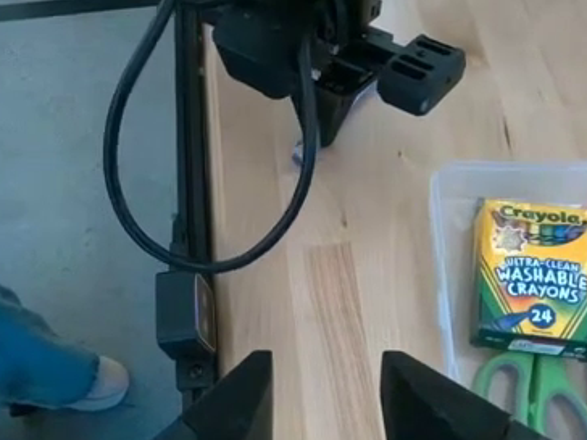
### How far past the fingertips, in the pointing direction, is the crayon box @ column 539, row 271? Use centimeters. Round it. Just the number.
21

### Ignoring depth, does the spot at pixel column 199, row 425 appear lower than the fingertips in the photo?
yes

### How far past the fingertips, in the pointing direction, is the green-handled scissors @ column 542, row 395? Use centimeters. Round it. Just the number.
18

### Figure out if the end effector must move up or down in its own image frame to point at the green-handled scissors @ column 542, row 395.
down

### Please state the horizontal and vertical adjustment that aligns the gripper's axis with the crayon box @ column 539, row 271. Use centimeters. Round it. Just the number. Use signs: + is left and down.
-15, 5

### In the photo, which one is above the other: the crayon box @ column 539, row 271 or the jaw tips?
the crayon box @ column 539, row 271

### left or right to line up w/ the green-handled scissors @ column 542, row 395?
right

